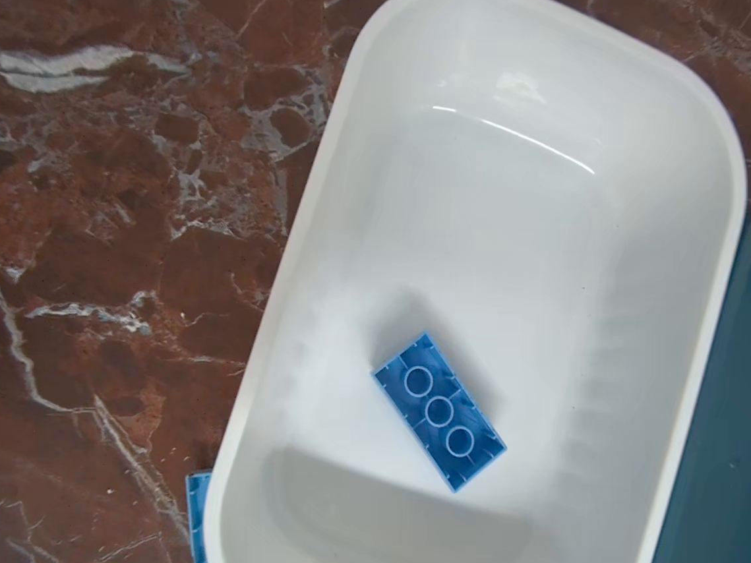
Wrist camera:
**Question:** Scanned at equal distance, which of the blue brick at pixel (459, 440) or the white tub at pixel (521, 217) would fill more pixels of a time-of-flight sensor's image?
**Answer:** the white tub

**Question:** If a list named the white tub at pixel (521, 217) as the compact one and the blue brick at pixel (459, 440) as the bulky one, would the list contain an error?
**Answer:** yes

